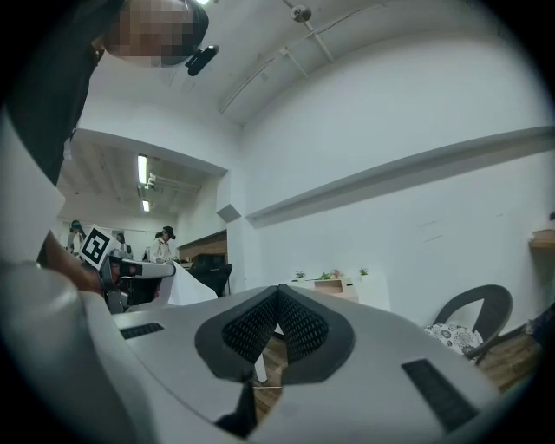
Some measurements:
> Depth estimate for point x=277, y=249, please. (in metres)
approx. 1.368 m
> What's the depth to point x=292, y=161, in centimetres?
approx. 115.6 cm
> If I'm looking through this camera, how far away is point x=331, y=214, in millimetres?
approx. 1035 mm
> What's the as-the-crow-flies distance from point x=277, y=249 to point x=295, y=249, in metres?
approx. 0.220 m
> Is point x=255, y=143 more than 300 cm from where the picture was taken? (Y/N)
N
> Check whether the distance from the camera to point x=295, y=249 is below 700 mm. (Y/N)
N
